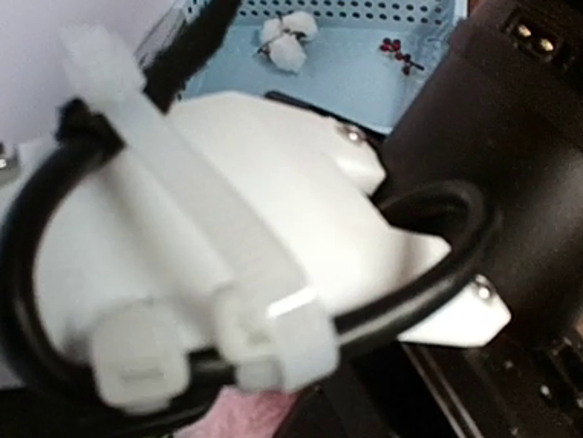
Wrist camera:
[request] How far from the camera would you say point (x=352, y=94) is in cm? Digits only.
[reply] 50.8
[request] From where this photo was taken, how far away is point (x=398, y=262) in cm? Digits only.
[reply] 6.4
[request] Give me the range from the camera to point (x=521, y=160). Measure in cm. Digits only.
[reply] 7.6
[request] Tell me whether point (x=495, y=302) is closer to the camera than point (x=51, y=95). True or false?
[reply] true
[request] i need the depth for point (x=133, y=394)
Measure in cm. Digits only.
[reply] 3.9
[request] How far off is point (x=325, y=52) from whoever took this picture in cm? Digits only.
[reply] 54.2
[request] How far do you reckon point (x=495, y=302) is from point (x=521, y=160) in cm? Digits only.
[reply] 2.2
